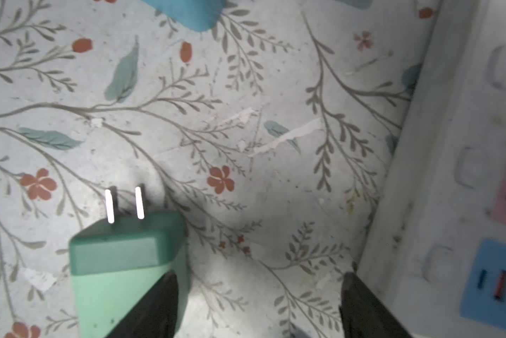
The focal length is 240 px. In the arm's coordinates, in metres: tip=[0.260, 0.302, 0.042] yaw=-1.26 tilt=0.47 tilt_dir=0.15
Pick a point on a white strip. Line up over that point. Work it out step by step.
White strip: pixel (447, 200)
Where the gripper would land: (253, 251)
Offset right in the image ≈ 0.083 m
Offset up in the image ≈ 0.029 m
Image right, in the arm's axes = (cos(yaw), sin(yaw)) = (cos(-1.26), sin(-1.26)) = (0.306, -0.952)
Image up, in the arm's axes = (-sin(yaw), cos(yaw)) = (0.952, 0.306)
Move = offset right × image right + offset up × image up = 0.083 × (0.306, -0.952) + 0.029 × (0.952, 0.306) = (0.053, -0.070) m
Goal = tip + move = (0.260, 0.302) + (0.053, -0.070) = (0.313, 0.232) m
Length of the move = √(0.053² + (-0.070)²) = 0.088 m
Lined up already (within 0.02 m)? 0.088 ≥ 0.02, so no
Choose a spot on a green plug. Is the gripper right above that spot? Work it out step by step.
Green plug: pixel (118, 262)
Where the gripper would land: (253, 251)
Offset right in the image ≈ -0.055 m
Offset up in the image ≈ 0.009 m (as if seen from straight overhead; perspective puts the point's pixel below the landing spot)
Image right, in the arm's axes = (cos(yaw), sin(yaw)) = (cos(-1.26), sin(-1.26)) = (0.306, -0.952)
Image up, in the arm's axes = (-sin(yaw), cos(yaw)) = (0.952, 0.306)
Move = offset right × image right + offset up × image up = -0.055 × (0.306, -0.952) + 0.009 × (0.952, 0.306) = (-0.008, 0.055) m
Goal = tip + move = (0.260, 0.302) + (-0.008, 0.055) = (0.252, 0.357) m
Length of the move = √((-0.008)² + 0.055²) = 0.056 m
Lined up (within 0.02 m)? 0.056 ≥ 0.02, so no
